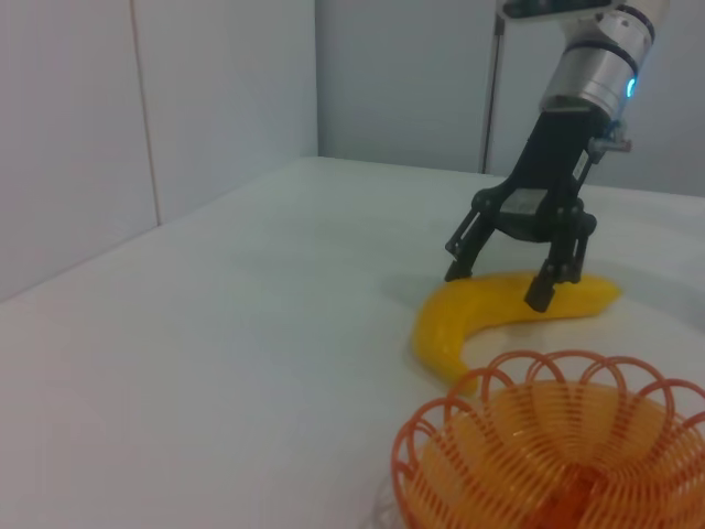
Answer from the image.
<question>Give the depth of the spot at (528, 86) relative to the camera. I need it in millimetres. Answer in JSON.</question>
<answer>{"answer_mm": 851}</answer>
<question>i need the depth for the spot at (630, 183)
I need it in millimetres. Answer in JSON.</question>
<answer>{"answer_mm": 855}</answer>
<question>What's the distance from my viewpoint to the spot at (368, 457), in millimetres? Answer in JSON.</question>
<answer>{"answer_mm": 357}</answer>
